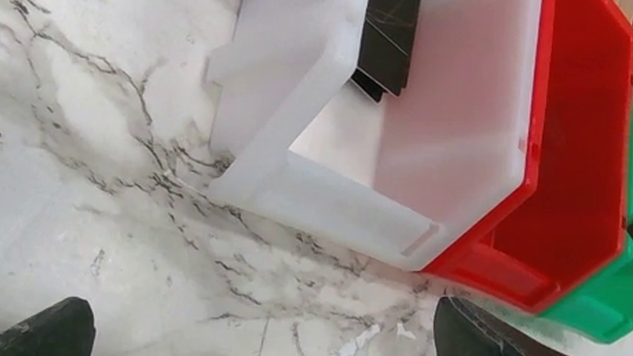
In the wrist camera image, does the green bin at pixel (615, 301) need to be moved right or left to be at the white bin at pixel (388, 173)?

left

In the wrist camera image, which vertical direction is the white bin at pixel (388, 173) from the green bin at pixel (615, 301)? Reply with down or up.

up

